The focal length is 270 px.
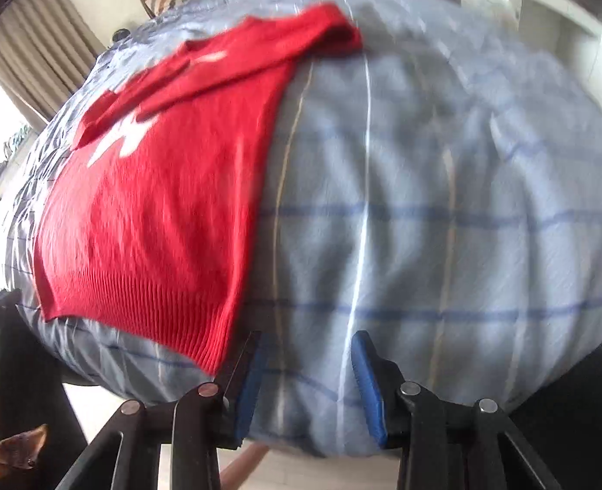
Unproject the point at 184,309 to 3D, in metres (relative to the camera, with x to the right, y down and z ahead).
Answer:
(-0.071, 0.038, 0.148)

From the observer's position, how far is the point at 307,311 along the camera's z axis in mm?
131

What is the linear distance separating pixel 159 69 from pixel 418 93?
416 millimetres

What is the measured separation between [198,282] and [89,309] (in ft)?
0.381

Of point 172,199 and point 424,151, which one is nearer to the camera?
point 424,151

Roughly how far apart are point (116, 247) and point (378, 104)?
0.672ft

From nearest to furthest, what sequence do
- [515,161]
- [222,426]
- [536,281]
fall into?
1. [222,426]
2. [536,281]
3. [515,161]

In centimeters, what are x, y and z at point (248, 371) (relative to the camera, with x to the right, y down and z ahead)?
(-1.9, 4.4, 8.5)

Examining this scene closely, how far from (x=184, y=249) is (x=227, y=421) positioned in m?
0.109

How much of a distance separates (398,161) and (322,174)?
41 millimetres

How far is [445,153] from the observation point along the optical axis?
0.416 ft

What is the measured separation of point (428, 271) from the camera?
4.50 inches

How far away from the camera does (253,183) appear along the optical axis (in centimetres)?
14.4

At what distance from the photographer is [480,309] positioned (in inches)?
4.09

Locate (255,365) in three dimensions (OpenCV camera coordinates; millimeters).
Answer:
(-17, 45, 91)

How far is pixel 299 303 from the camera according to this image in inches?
5.21

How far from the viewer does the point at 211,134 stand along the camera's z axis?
16.8 cm

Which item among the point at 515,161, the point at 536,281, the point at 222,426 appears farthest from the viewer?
the point at 515,161

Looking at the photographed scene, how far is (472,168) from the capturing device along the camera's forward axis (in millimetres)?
121

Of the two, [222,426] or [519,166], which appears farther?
[519,166]

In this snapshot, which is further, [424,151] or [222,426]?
[424,151]

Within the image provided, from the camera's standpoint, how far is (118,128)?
0.233 metres

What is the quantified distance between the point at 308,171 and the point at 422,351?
0.355 feet
